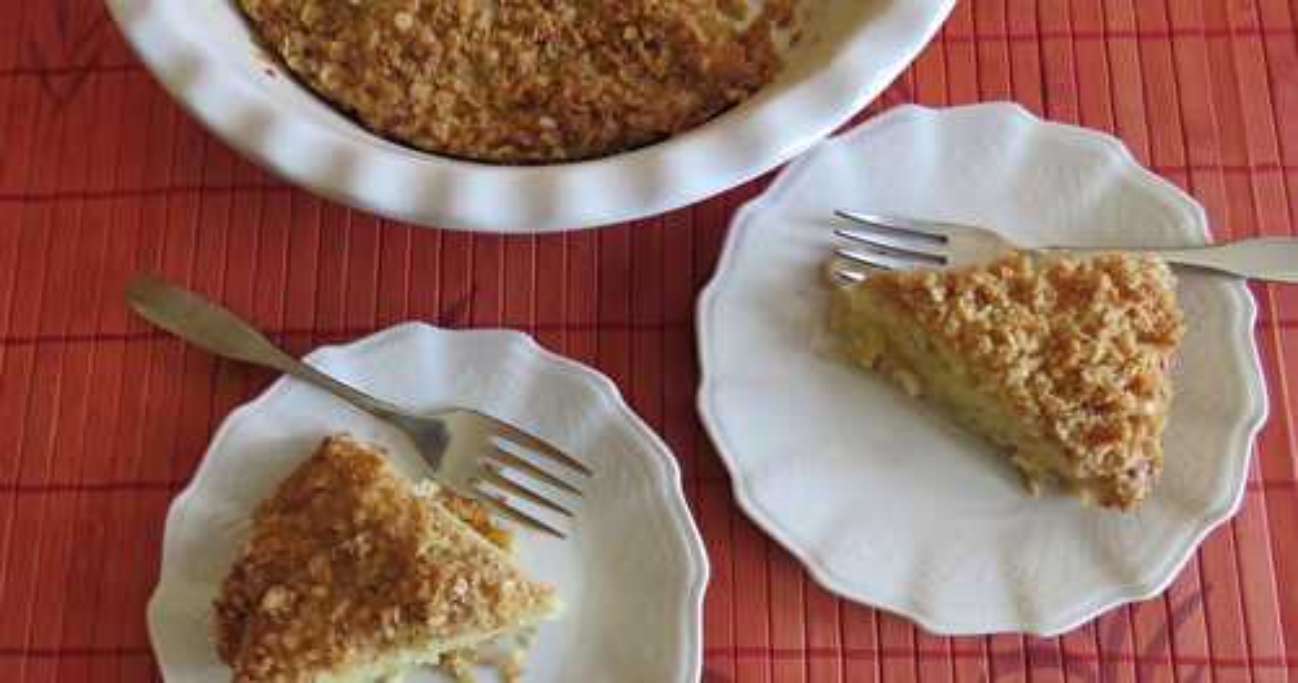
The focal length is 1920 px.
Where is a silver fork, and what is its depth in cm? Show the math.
Position in the image: (434, 437)
Edges: (128, 286), (580, 494)
Span in the image = √((580 − 128)² + (494 − 286)²) = 498 px
Physical span ≈ 15.7 cm
Distance = focal length × physical span / span in the image = 1920 × 15.7 / 498 = 60.5 cm
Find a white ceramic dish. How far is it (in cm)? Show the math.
Position in the image: (917, 463)
Edges: (741, 214), (1187, 557)
Span in the image = √((1187 − 741)² + (557 − 214)²) = 563 px
Physical span ≈ 18.0 cm
Distance = focal length × physical span / span in the image = 1920 × 18.0 / 563 = 61.4 cm
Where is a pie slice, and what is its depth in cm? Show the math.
Position in the image: (1034, 359)
Edges: (834, 294), (1166, 403)
Span in the image = √((1166 − 834)² + (403 − 294)²) = 349 px
Physical span ≈ 11.0 cm
Distance = focal length × physical span / span in the image = 1920 × 11.0 / 349 = 60.5 cm
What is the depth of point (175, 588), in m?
0.592
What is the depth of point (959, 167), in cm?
64.5
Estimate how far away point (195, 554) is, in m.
0.596
